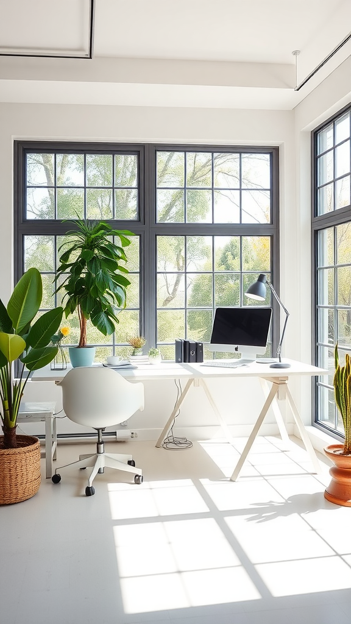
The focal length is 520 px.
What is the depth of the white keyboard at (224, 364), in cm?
394.1
